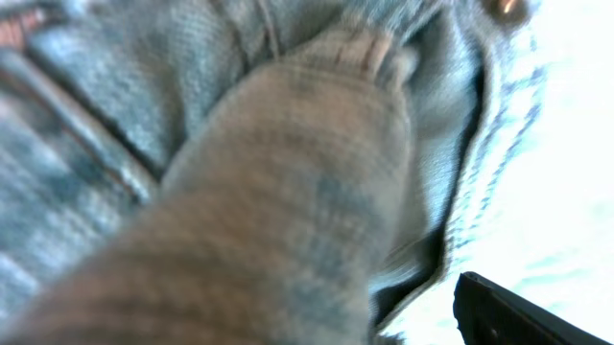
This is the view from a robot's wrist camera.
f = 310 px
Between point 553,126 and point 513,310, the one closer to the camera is point 513,310.
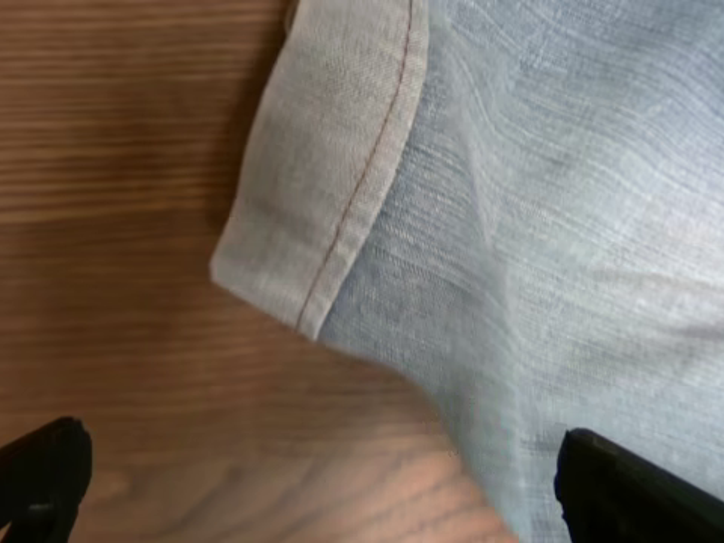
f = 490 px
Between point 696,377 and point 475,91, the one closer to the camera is point 475,91.
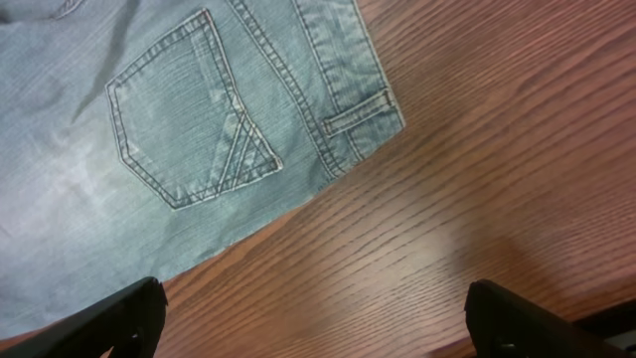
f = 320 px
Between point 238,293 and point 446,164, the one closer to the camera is point 446,164.
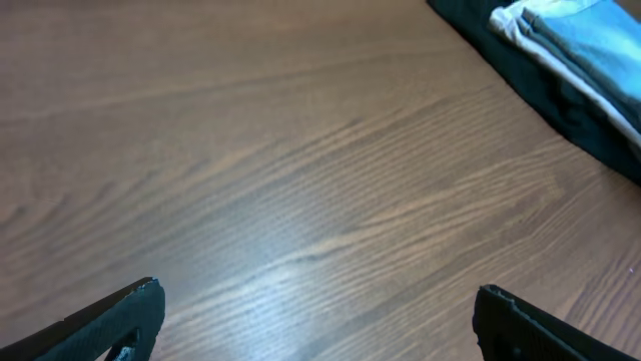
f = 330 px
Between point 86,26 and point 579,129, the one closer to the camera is point 86,26.
